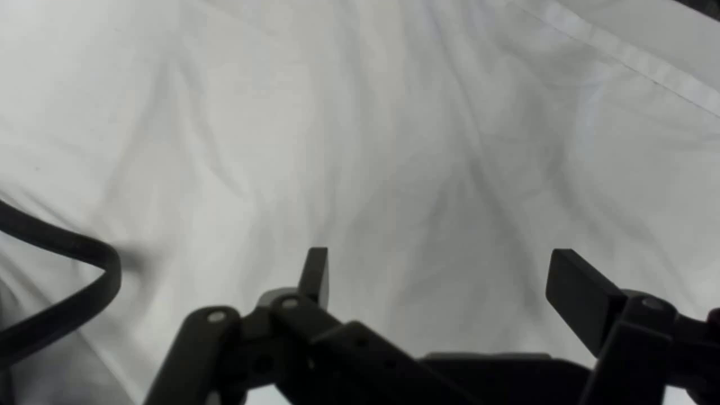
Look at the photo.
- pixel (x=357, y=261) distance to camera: 9.8in
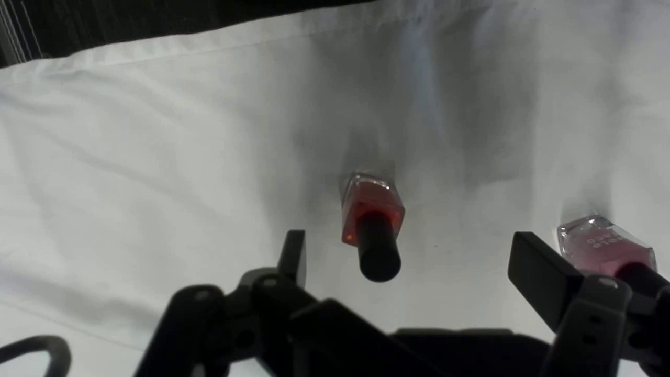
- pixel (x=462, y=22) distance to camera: 7.8in
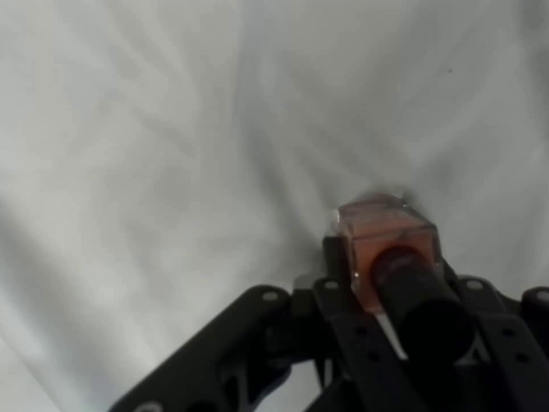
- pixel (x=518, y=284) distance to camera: 6.8in
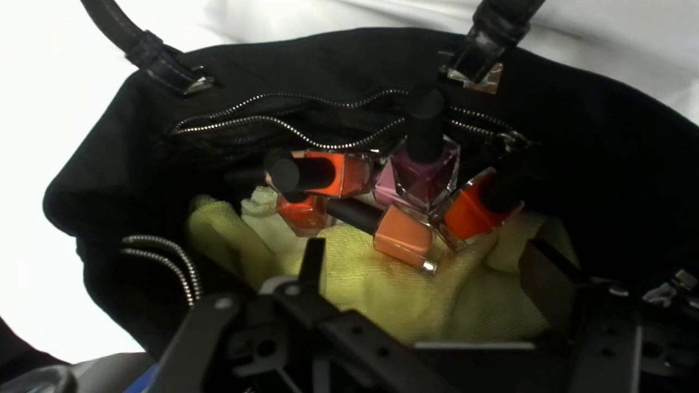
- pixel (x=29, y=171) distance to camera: 16.2in
